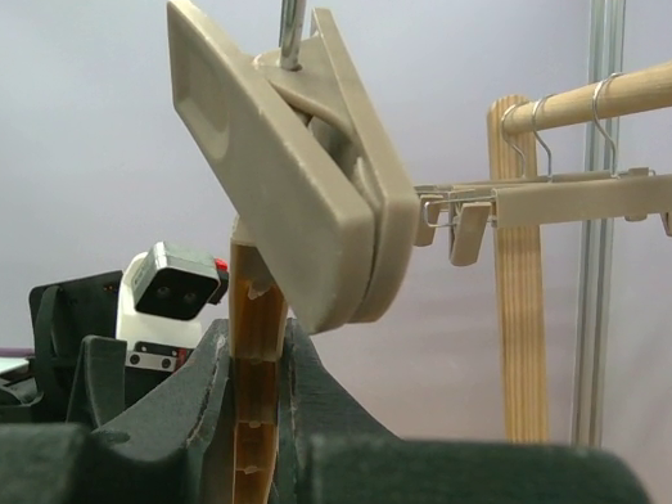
[INFO] shallower of pixel (x=436, y=113) and pixel (x=207, y=125): pixel (x=207, y=125)
[INFO] pixel (x=328, y=1) depth from viewpoint (cm): 75
[INFO] pixel (x=474, y=154) depth value (cm): 81
[INFO] camera range to pixel (x=531, y=246) (cm): 63
[INFO] pixel (x=220, y=84) distance to camera (cm): 9
[INFO] Euclidean distance pixel (x=207, y=125) to pixel (x=474, y=154) (cm): 75
